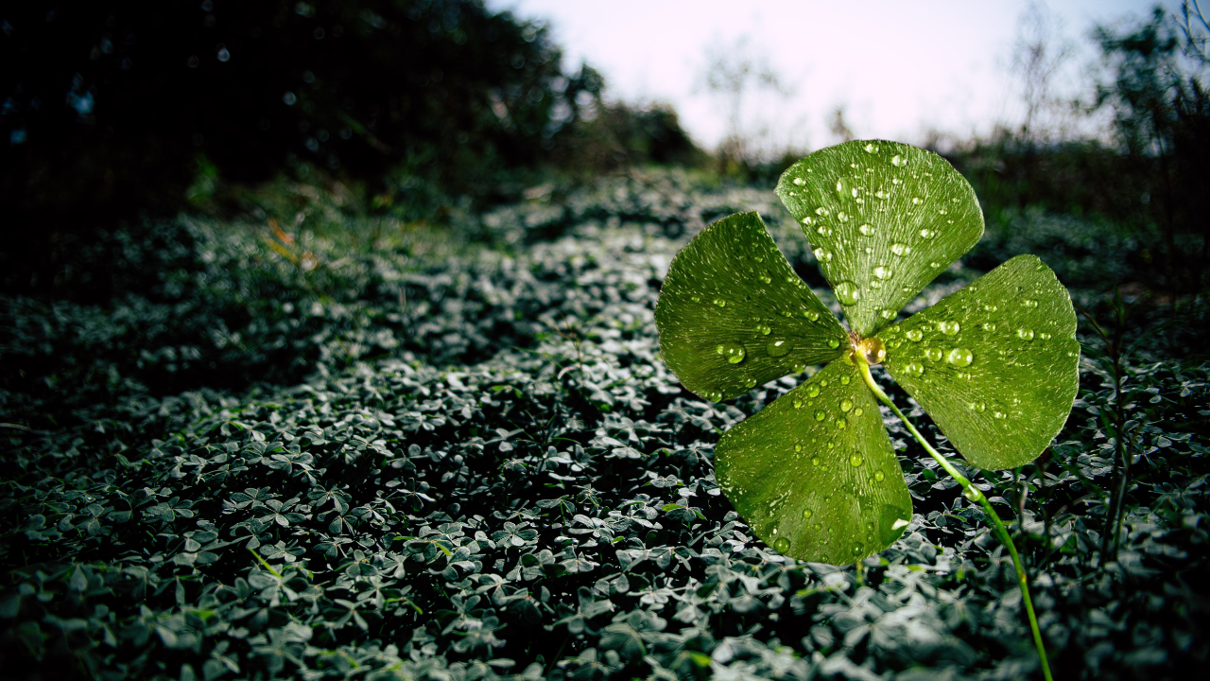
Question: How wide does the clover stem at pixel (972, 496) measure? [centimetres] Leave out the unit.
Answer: 0.1

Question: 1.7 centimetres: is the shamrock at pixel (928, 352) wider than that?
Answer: yes

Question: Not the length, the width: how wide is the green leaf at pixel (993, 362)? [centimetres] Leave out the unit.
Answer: 1.6

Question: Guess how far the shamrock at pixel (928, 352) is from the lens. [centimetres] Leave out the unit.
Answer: 5.0

